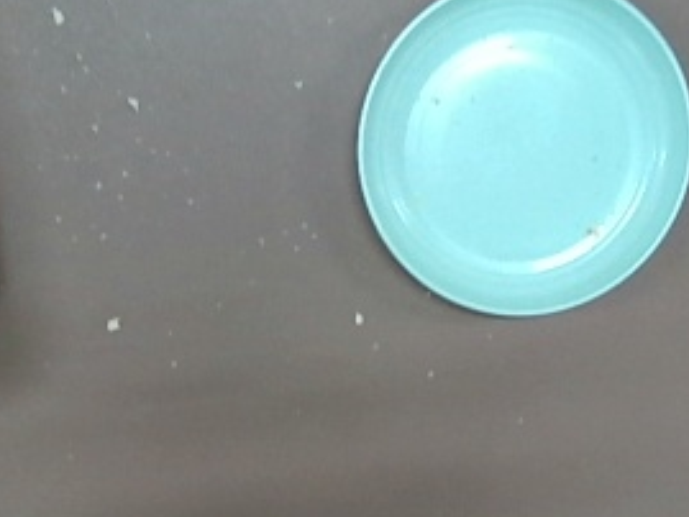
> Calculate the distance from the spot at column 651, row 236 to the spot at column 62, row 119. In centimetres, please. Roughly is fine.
36 cm
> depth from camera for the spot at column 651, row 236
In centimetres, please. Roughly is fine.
60 cm
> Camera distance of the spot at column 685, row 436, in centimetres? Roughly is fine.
64 cm
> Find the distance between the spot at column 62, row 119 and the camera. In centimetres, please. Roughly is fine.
59 cm
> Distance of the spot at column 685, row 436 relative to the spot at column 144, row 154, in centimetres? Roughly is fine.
38 cm
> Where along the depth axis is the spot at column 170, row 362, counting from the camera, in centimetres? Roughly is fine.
61 cm
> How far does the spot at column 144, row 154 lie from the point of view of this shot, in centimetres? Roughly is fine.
59 cm
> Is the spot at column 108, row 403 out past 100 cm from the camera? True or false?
false
